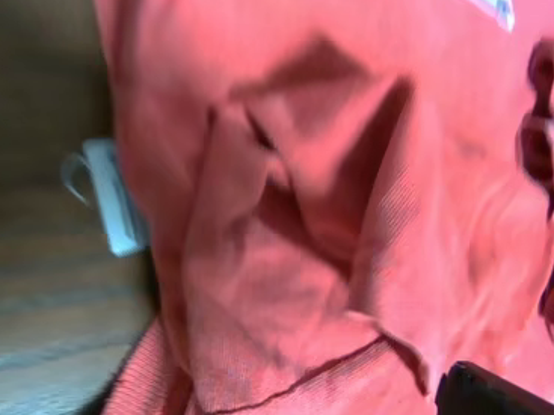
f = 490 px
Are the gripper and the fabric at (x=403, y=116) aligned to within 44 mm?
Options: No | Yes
No
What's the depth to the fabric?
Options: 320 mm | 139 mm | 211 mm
139 mm
